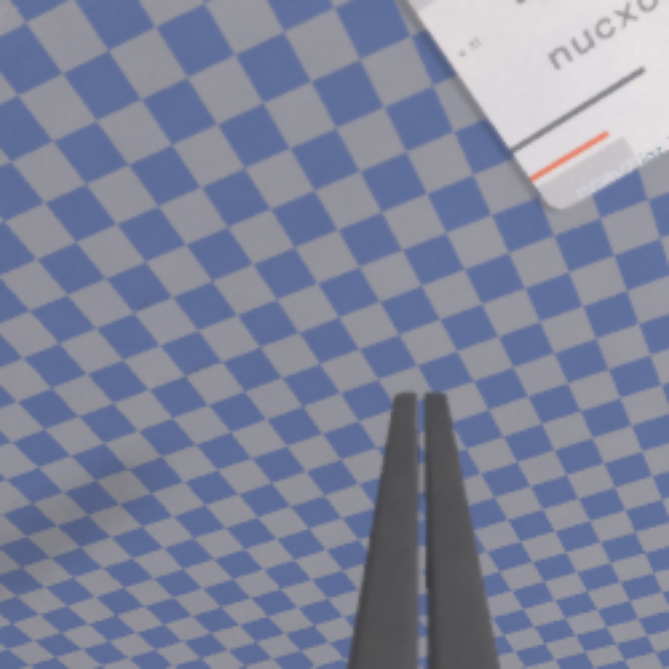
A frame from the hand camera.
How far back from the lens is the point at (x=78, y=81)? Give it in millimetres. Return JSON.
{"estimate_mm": 105}

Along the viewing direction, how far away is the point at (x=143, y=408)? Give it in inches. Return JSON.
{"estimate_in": 5.9}

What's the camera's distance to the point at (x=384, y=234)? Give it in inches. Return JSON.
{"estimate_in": 4.6}

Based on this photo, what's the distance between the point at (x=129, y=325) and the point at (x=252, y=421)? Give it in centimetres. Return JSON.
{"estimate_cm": 3.3}

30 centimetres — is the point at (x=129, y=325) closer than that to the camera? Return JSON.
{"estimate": true}

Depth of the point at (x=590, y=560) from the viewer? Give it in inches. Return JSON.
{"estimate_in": 6.8}

